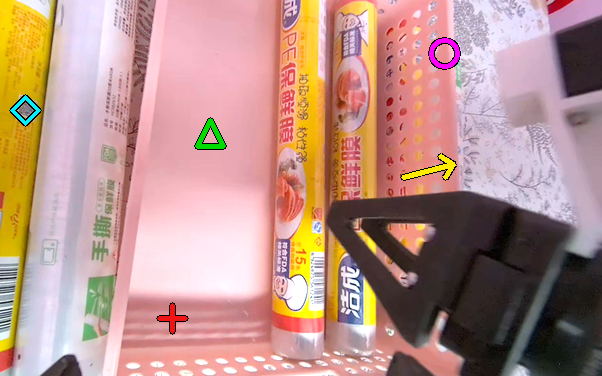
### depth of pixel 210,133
Estimated at 25.1 centimeters.

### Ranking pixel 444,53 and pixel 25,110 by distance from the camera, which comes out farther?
That would be pixel 444,53.

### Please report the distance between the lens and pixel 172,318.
It's about 22.0 centimeters away.

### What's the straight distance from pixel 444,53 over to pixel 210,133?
Close to 21.4 centimeters.

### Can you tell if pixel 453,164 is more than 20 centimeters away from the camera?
yes

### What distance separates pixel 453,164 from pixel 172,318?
Close to 25.2 centimeters.

